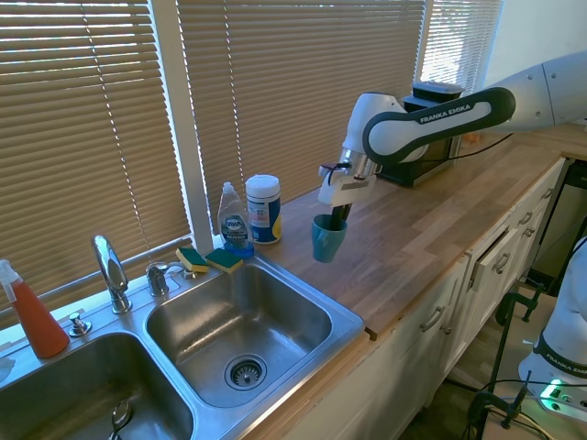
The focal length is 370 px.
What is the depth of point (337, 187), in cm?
79.9
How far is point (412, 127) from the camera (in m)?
0.666
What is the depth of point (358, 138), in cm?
80.5
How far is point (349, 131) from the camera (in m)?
0.819
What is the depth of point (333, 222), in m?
0.903
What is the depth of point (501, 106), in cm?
60.7
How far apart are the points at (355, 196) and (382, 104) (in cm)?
22.0
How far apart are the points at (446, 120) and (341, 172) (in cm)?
23.9
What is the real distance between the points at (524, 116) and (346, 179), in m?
0.344
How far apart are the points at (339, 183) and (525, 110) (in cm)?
35.6
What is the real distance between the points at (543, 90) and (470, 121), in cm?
11.6
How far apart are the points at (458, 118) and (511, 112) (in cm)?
8.2
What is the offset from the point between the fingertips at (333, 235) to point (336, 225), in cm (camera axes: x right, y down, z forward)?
0.4, -2.6, -2.5
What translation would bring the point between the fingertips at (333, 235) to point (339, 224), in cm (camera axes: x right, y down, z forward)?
1.3, -2.8, -2.5
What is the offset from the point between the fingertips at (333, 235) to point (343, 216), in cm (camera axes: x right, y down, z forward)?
2.2, -4.6, -2.6
